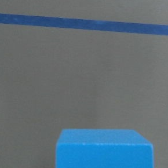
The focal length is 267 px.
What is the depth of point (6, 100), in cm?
25.9
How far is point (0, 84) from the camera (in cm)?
26.0
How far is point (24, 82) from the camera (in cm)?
26.0
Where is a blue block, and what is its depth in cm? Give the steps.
Location: (105, 157)
Edges: (55, 160), (153, 160)
Apparent size = 153 − 55 = 98 px
Actual size ≈ 5.1 cm
Distance from the camera = focal length × actual size / apparent size = 267 × 5.1 / 98 = 13.9 cm
